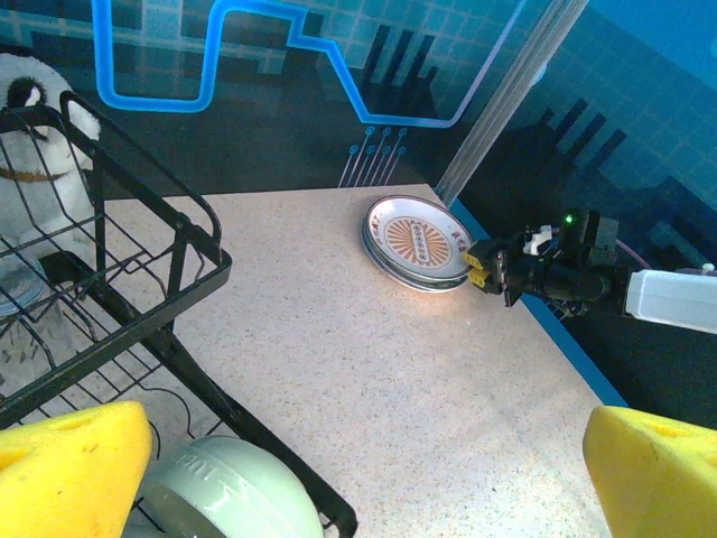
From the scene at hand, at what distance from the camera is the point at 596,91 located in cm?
70.3

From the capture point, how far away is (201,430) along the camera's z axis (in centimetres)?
43.1

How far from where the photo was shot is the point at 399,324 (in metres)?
0.651

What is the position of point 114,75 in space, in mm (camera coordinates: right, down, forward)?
(-278, -219, 492)

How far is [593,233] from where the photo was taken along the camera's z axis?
0.554 m

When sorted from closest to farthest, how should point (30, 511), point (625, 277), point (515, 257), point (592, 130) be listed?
point (30, 511) → point (625, 277) → point (515, 257) → point (592, 130)

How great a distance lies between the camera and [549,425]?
62.8cm

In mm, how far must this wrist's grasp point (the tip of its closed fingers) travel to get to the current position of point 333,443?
436

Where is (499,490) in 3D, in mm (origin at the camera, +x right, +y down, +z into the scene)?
(173, 273, 532)

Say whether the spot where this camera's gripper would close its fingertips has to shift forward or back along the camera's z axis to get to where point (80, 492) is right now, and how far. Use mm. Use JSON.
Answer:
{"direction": "back", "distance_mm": 19}

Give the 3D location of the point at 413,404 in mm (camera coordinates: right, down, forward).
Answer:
(72, 177, 569)

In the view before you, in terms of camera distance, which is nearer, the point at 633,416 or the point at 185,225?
the point at 633,416

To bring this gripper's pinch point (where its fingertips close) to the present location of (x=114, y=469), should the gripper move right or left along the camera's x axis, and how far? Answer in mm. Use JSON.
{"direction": "left", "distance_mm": 48}

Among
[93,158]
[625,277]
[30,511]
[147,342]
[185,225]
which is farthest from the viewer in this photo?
[625,277]

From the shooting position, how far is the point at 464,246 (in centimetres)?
79.3

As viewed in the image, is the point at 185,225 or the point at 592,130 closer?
the point at 185,225

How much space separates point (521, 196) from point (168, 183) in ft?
2.072

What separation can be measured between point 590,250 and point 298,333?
38.8 centimetres

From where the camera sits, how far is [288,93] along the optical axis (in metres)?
0.618

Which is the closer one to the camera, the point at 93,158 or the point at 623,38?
the point at 93,158

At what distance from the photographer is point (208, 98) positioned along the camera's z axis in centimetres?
56.6

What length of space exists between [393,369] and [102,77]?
1.639ft

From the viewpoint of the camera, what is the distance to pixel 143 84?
0.514 metres

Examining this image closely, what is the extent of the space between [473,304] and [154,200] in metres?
0.561

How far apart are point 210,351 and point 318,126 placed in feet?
1.258

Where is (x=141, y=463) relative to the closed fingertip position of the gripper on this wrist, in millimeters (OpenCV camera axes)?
(-48, 8, 0)

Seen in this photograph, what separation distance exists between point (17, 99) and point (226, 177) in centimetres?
32.6
